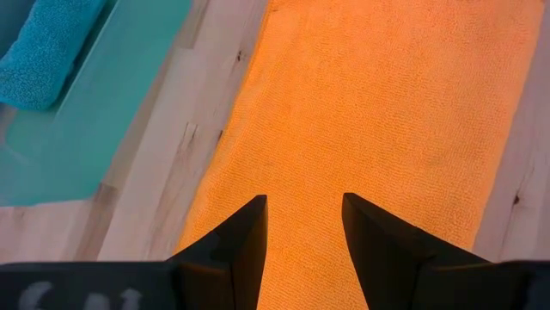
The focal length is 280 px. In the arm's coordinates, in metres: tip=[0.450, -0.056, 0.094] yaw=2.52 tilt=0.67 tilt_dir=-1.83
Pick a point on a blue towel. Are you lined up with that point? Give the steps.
Blue towel: at (37, 60)
Where the gripper would land if it went straight down: (329, 220)
Offset right in the image ≈ -0.284 m
Offset up in the image ≈ 0.162 m
Image right, in the arm's axes = (cos(yaw), sin(yaw)) = (cos(2.52), sin(2.52)) = (-0.813, 0.582)
Image up, in the arm's axes = (-sin(yaw), cos(yaw)) = (-0.582, -0.813)
Move = offset right * image right + offset up * image up = -0.284 * (-0.813, 0.582) + 0.162 * (-0.582, -0.813) = (0.137, -0.297) m
Goal = tip + move = (0.450, -0.056) + (0.137, -0.297) = (0.587, -0.353) m
Distance to move = sqrt(0.137^2 + (-0.297)^2) = 0.327 m
Lined up (within 0.02 m)? 0.327 >= 0.02, so no
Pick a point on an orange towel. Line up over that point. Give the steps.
Orange towel: at (379, 97)
Where the gripper would land if it went straight down: (329, 220)
Offset right in the image ≈ 0.044 m
Offset up in the image ≈ 0.093 m
Image right, in the arm's axes = (cos(yaw), sin(yaw)) = (cos(2.52), sin(2.52)) = (-0.813, 0.582)
Image up, in the arm's axes = (-sin(yaw), cos(yaw)) = (-0.582, -0.813)
Move = offset right * image right + offset up * image up = 0.044 * (-0.813, 0.582) + 0.093 * (-0.582, -0.813) = (-0.090, -0.050) m
Goal = tip + move = (0.450, -0.056) + (-0.090, -0.050) = (0.360, -0.106) m
Distance to move = sqrt((-0.090)^2 + (-0.050)^2) = 0.103 m
Lined up already (within 0.02 m)? 0.103 >= 0.02, so no
